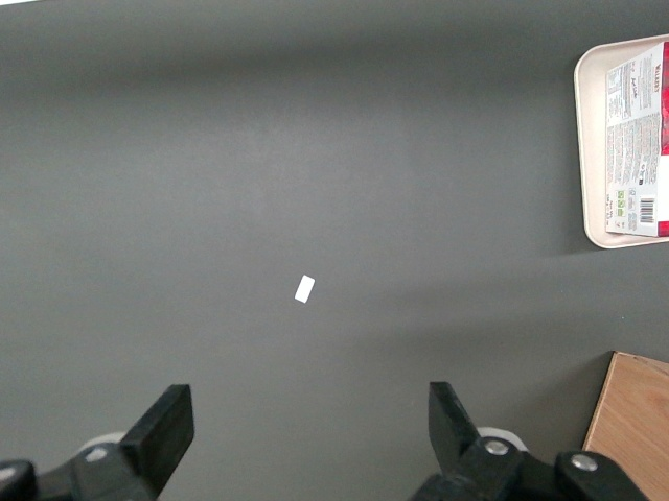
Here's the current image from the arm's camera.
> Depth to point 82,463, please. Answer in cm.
9 centimetres
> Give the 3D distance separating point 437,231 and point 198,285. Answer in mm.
345 millimetres
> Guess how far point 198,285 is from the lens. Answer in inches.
23 inches
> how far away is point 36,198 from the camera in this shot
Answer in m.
0.57 metres
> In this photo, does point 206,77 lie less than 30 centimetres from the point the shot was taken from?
no
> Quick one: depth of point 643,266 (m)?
0.55 metres
